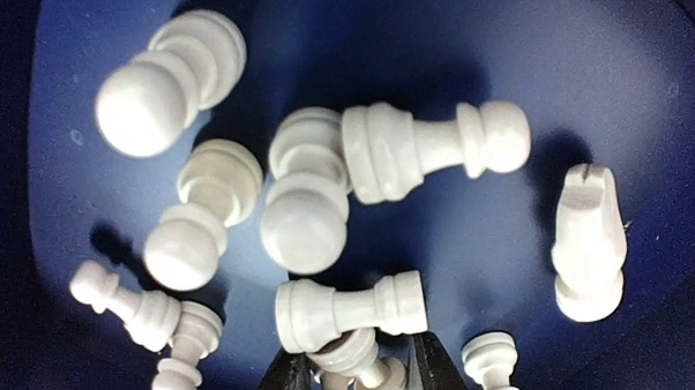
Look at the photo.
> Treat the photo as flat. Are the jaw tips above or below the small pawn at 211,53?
below
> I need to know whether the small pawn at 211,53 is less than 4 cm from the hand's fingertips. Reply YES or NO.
NO
